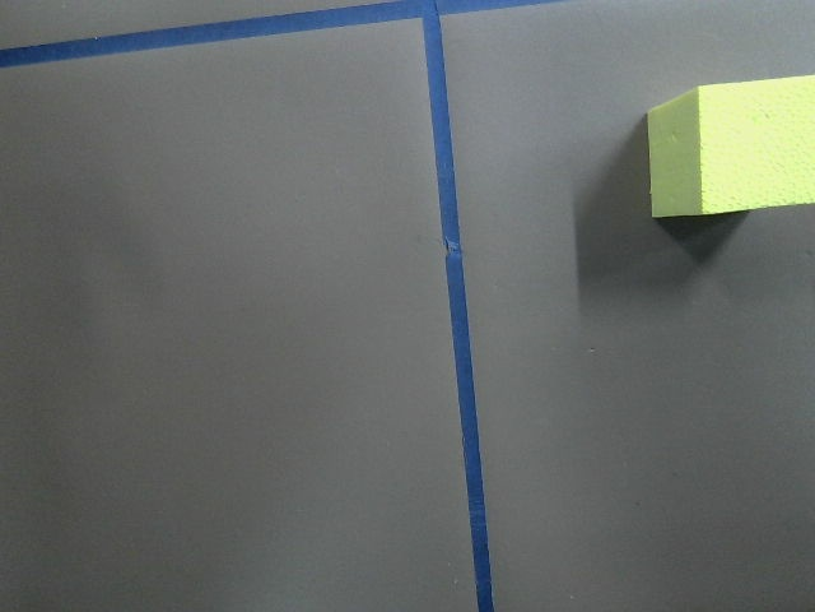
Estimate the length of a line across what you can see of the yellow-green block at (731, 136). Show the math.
Actual span ≈ 5.9 cm
Opposite edges: (727, 84), (739, 212)
Apparent span = √((739 - 727)² + (212 - 84)²) = 129 px
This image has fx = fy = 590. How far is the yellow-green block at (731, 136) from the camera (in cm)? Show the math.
Depth = focal length × actual span / apparent span = 590 × 5.9 / 129 = 27.0 cm
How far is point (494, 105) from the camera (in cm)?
33.3
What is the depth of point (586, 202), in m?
0.340
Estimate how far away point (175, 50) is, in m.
0.331
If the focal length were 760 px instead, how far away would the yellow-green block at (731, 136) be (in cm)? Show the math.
Depth = focal length × actual span / apparent span = 760 × 5.9 / 129 = 34.8 cm
